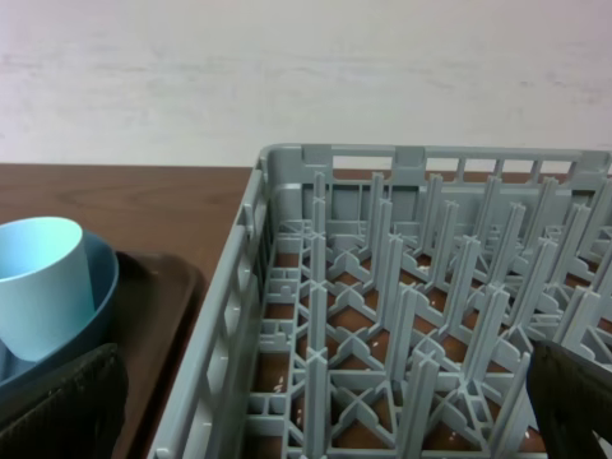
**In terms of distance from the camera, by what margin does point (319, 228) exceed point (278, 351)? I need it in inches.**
3.7 in

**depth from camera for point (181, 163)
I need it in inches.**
24.4 in

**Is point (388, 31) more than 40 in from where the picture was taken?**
nope

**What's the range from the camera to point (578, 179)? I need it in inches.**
16.0 in

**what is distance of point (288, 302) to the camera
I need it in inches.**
13.8 in

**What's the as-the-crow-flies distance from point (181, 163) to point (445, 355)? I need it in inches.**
18.4 in

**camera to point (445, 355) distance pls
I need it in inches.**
11.9 in

